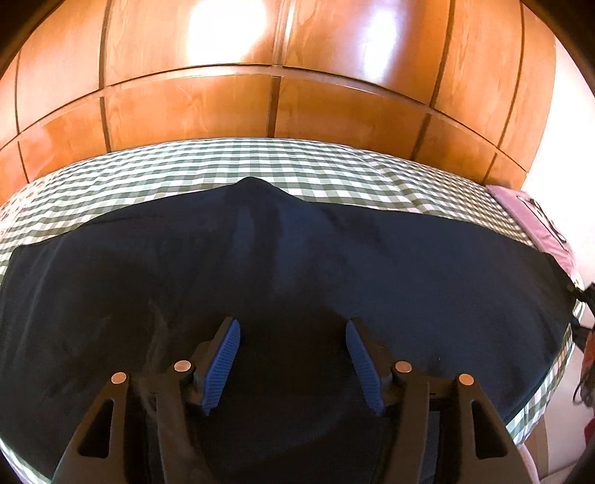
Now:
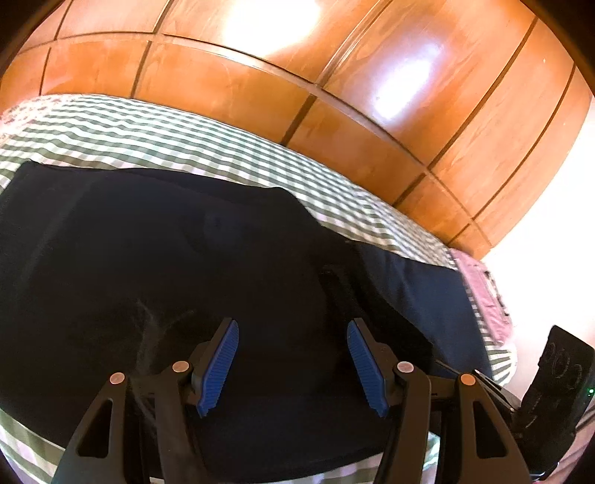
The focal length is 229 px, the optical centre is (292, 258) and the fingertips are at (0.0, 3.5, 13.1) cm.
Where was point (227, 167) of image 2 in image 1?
[201, 179]
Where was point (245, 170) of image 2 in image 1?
[222, 174]
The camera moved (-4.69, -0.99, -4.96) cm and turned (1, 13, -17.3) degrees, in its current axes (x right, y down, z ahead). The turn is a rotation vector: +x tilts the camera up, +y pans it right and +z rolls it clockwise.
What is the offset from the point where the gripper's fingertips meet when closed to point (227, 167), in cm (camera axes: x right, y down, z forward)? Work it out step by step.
Match in image 1: (201, 179)
Lens distortion: noticeable, but triangulation still works here
Without the rotation = (201, 179) rotated by (-1, -13, 17.3) degrees = (167, 141)
Disparity in x = 167 − 227 = -60 px
Pixels from centre = 167 − 292 = -125 px
Depth = (focal length × move right − pixels from centre × move ahead) ÷ disparity = (229 × (-4.69) − (-125) × (-4.96)) ÷ (-60) = (-1074.01 − 620) ÷ (-60) = -1694.01 ÷ (-60) = 28.2 cm
Right of the camera ≈ -8.8 cm
Down from the camera ≈ -12.2 cm
Offset = (right, down, depth) − fingertips = (-8.8, -12.2, 28.2) − (0.0, 3.5, 13.1) = (-8.8, -15.7, 15.1) cm
Would closing now pinch that exact spot? no
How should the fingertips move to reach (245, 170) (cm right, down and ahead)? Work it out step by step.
Match in image 1: (222, 174)
Lens distortion: small
Without the rotation = (222, 174) rotated by (-1, -13, 17.3) degrees = (193, 145)
Disparity in x = 193 − 245 = -52 px
Pixels from centre = 193 − 292 = -99 px
Depth = (focal length × move right − pixels from centre × move ahead) ÷ disparity = (229 × (-4.69) − (-99) × (-4.96)) ÷ (-52) = (-1074.01 − 491.04) ÷ (-52) = -1565.05 ÷ (-52) = 30.1 cm
Right of the camera ≈ -6.5 cm
Down from the camera ≈ -12.4 cm
Offset = (right, down, depth) − fingertips = (-6.5, -12.4, 30.1) − (0.0, 3.5, 13.1) = (-6.5, -15.9, 17.0) cm
Would closing now pinch that exact spot? no
